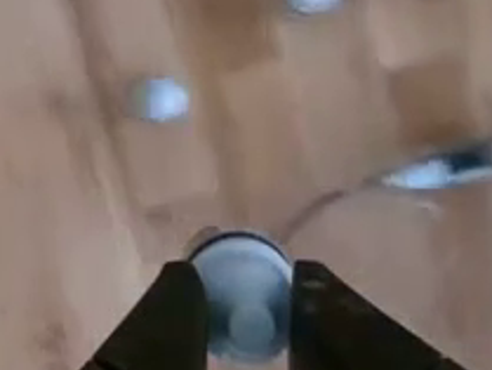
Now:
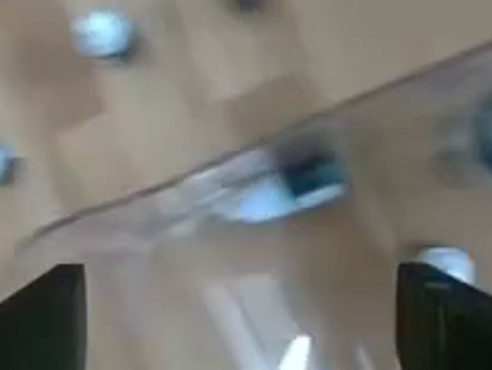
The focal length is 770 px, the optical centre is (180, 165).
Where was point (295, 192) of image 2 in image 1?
[454, 169]
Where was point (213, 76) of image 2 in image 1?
[380, 42]
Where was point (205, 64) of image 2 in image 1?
[376, 32]
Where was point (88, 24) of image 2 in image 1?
out of view
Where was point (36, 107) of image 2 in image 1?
[204, 44]
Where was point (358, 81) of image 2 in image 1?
out of view
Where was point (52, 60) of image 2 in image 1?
out of view
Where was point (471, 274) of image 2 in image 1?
out of view
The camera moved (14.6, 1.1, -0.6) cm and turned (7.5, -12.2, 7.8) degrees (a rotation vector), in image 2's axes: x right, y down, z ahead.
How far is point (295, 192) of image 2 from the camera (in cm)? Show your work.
In image 1: (454, 169)
Lens distortion: small
Corrected for the turn = (454, 169) rotated by (-7.5, 12.2, -7.8) degrees = (664, 223)
Shift in x = 664 − 295 = 369 px
Pixels from centre = 664 − 180 = 484 px
Depth = (focal length × move right − pixels from centre × move ahead) ÷ shift = (770 × 14.6 − 484 × (-0.6)) ÷ 369 = (11242 − (-290.4)) ÷ 369 = 11532.4 ÷ 369 = 31.3 cm
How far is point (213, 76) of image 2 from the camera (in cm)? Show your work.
In image 1: (380, 42)
Lens distortion: small
Corrected for the turn = (380, 42) rotated by (-7.5, 12.2, -7.8) degrees = (550, 99)
Shift in x = 550 − 213 = 337 px
Pixels from centre = 550 − 180 = 370 px
Depth = (focal length × move right − pixels from centre × move ahead) ÷ shift = (770 × 14.6 − 370 × (-0.6)) ÷ 337 = (11242 − (-222)) ÷ 337 = 11464 ÷ 337 = 34.0 cm
